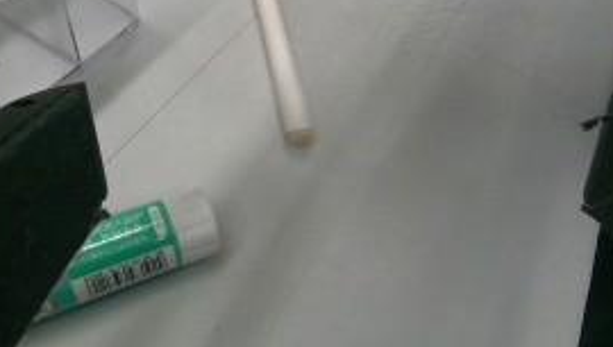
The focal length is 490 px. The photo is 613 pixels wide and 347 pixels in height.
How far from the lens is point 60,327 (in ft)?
0.55

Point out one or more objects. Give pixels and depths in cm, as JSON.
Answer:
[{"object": "white stick", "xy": [275, 37], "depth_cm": 24.0}]

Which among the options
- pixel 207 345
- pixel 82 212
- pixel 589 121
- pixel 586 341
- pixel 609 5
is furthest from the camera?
pixel 609 5

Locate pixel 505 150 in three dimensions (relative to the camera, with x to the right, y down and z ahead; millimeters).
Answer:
(99, -12, 244)

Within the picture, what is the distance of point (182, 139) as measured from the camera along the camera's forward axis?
8.43 inches

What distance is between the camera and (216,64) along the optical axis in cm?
23.9

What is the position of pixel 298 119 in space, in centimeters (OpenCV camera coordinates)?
(-0.3, -2.4, 21.7)

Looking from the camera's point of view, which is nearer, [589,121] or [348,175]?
[348,175]

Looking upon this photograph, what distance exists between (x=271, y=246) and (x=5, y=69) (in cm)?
14.0

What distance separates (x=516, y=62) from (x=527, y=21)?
0.04 metres

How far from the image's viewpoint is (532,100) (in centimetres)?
26.6

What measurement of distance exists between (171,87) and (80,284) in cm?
10.3

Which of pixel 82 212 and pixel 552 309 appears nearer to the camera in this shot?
pixel 82 212

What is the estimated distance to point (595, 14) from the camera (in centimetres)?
31.7

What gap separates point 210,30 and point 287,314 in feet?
0.48

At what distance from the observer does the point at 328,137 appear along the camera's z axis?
0.23m

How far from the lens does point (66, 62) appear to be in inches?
8.72

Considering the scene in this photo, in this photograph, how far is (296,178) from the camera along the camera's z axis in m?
0.21
